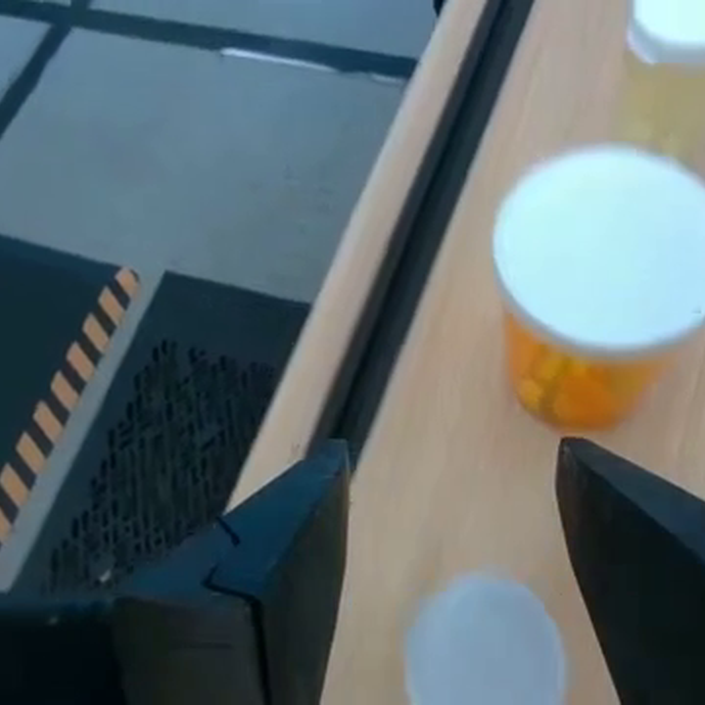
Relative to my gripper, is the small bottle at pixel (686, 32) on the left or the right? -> Right.
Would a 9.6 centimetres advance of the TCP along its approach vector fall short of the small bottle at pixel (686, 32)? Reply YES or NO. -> NO.
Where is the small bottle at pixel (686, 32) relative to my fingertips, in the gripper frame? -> 5.6 centimetres to the right, 7.6 centimetres up and 6.2 centimetres forward.
